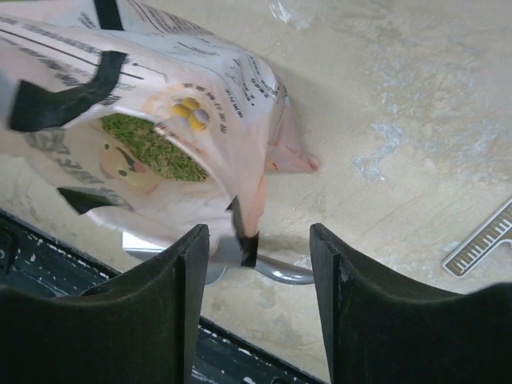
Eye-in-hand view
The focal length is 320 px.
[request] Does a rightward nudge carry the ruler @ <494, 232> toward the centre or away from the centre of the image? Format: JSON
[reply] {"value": "away from the centre"}
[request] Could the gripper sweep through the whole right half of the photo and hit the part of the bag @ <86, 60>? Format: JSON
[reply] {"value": "no"}
